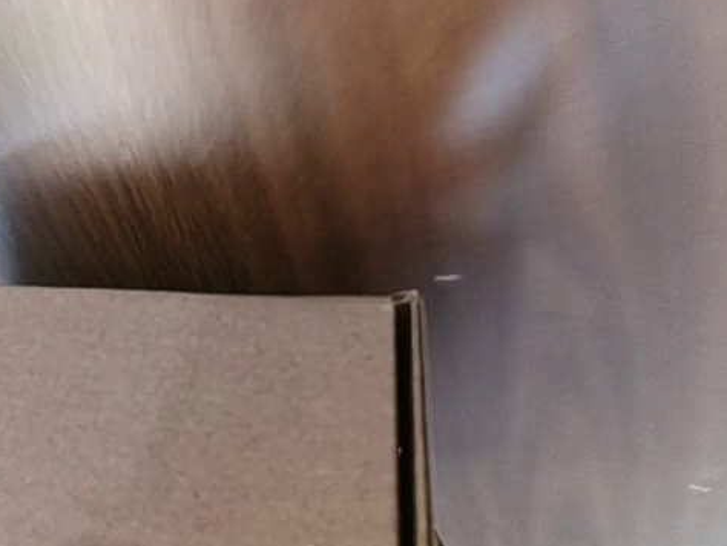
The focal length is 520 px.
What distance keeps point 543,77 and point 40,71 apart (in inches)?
4.11

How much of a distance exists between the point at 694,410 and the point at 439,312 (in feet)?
0.29

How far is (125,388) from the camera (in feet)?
0.22

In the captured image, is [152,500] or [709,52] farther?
[709,52]

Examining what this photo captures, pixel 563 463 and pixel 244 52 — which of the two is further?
pixel 563 463

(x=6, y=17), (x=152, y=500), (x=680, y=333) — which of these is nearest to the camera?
(x=152, y=500)

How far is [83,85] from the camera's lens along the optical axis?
0.09m

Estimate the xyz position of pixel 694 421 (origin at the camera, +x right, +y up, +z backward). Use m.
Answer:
(0.101, -0.046, -0.133)

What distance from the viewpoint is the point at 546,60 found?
93mm

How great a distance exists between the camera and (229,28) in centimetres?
8.9

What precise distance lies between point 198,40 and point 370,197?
4.6 centimetres

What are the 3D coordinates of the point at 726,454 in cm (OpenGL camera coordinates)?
(12.4, -6.4, -14.1)

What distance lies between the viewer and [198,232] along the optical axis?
0.354 feet

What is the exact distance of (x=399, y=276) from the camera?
0.369 feet

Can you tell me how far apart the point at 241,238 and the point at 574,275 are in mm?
75

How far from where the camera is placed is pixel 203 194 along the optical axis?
4.08 inches

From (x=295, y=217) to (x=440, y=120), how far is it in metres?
0.04

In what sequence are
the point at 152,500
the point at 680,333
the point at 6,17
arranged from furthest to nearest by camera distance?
1. the point at 680,333
2. the point at 6,17
3. the point at 152,500

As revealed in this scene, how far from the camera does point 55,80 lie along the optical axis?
3.58 inches

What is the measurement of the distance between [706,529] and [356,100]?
20.5 cm

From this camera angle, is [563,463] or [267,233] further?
[563,463]

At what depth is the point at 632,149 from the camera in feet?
0.33

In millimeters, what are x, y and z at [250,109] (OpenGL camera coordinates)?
(-22, 31, -96)
